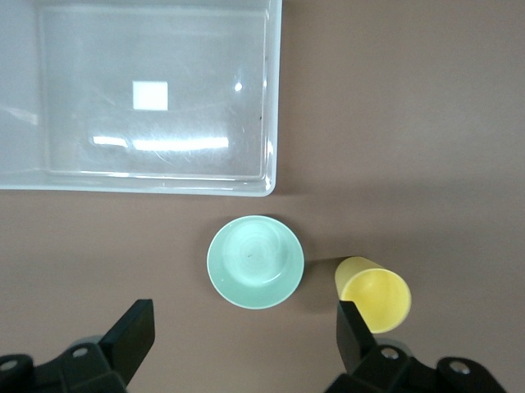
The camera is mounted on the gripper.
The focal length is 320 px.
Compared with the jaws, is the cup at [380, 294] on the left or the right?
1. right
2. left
1
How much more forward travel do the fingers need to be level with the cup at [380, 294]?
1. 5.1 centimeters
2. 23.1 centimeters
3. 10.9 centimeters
2
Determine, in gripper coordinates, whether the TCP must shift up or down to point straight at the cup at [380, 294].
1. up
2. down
2
